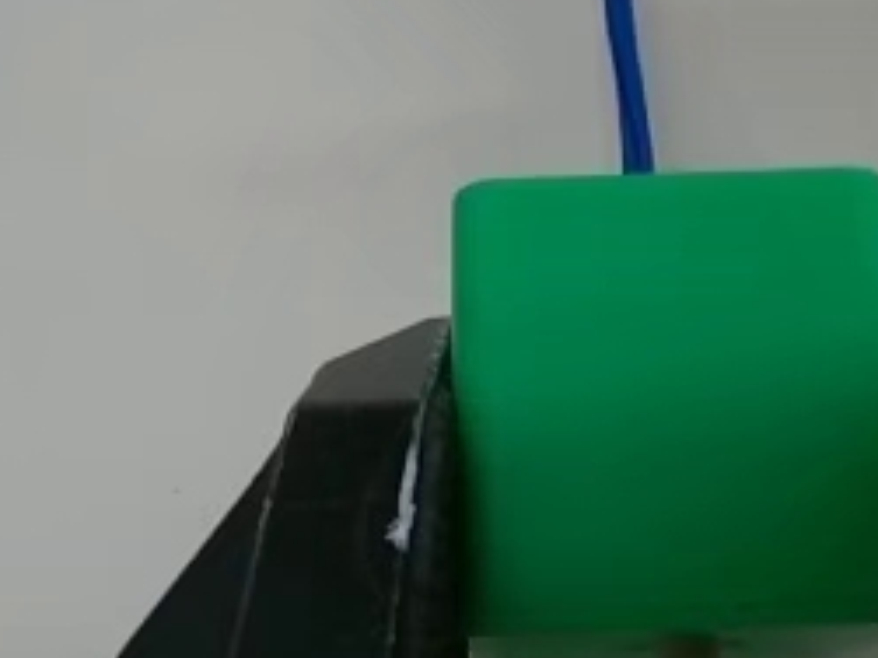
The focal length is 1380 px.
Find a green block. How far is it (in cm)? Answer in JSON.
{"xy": [680, 344], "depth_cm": 8.3}
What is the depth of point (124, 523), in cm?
10.7
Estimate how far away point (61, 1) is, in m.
0.124
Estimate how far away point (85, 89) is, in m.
0.121
